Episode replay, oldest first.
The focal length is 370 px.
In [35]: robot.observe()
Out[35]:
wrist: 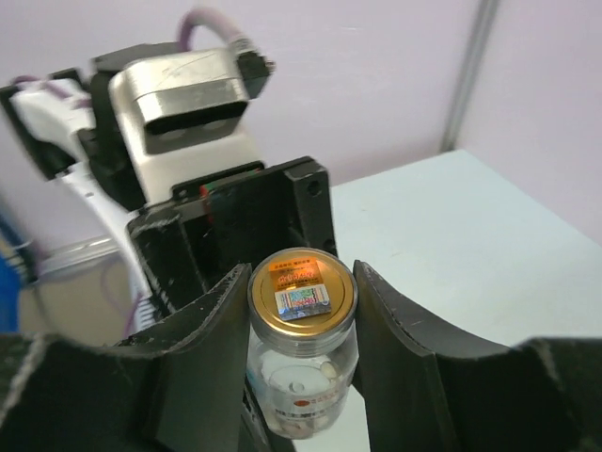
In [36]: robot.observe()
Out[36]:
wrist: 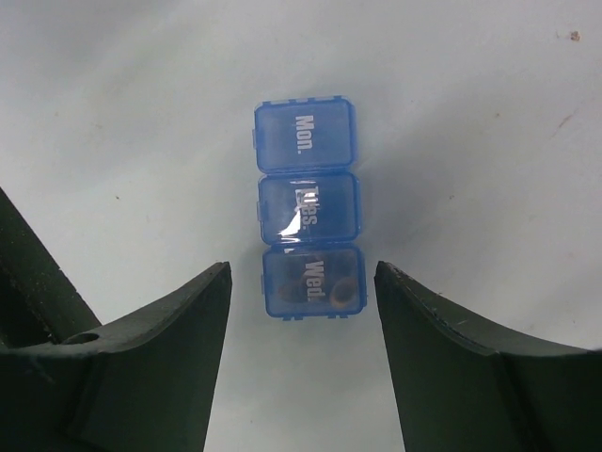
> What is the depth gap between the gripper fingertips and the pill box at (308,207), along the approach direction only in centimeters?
1.7 cm
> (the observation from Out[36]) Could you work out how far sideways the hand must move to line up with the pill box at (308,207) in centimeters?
Right 0.2 cm
